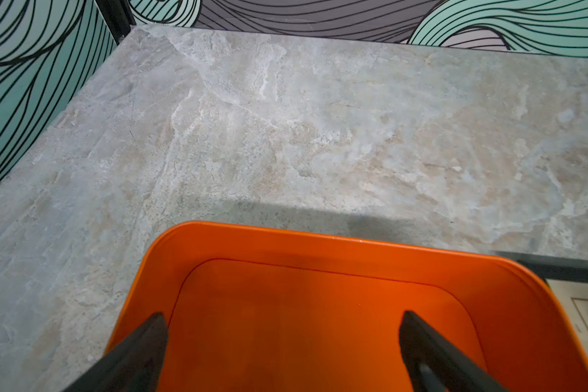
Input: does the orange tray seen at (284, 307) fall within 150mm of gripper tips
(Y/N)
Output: Y.
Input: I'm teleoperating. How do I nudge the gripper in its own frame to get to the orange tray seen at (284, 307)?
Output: 2mm right, then 43mm down, then 40mm forward.
